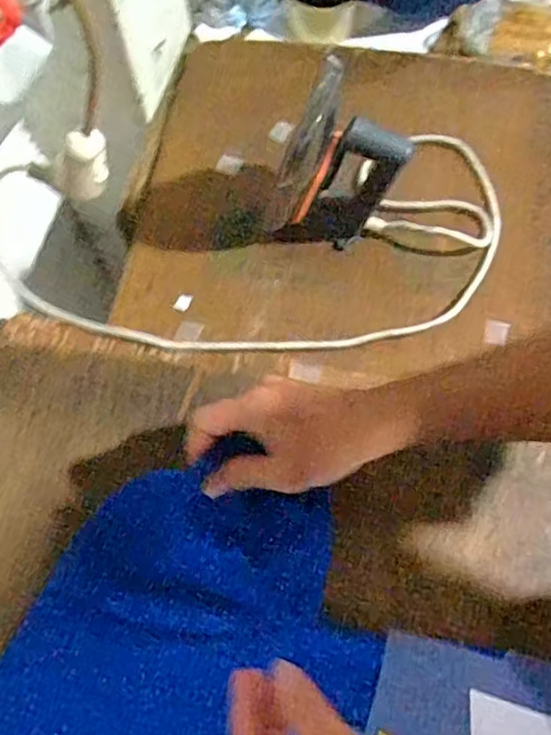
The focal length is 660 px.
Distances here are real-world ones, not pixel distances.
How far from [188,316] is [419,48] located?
0.458 meters

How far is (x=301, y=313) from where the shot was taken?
64.6 cm

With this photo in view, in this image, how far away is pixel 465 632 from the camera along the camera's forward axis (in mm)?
532

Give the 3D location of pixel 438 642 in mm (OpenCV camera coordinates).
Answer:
(123, 206, 514)

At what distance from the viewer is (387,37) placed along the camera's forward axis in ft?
2.546

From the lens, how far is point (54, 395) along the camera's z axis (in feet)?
2.053

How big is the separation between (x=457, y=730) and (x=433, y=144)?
0.539 metres

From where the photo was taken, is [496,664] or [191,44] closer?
[496,664]

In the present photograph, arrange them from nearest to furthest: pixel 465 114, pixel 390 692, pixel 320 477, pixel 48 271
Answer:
pixel 320 477
pixel 390 692
pixel 465 114
pixel 48 271

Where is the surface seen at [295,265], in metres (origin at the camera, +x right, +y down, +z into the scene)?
(0.021, -0.105, 0.663)

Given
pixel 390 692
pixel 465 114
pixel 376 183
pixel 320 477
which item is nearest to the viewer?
pixel 320 477

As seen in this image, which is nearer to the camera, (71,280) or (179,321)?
(179,321)

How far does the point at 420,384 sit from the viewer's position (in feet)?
1.458

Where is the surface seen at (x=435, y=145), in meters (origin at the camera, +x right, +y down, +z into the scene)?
(0.174, -0.241, 0.692)

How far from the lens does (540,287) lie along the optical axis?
64.0 cm

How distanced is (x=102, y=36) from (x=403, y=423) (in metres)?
0.497

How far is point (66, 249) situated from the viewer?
1070 mm

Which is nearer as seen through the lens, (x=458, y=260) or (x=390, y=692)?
(x=390, y=692)

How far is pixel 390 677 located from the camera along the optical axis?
509 mm

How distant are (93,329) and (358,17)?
0.490m

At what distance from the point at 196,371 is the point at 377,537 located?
21.7cm

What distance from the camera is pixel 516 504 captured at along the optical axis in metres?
0.563

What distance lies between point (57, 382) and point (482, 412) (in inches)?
15.54
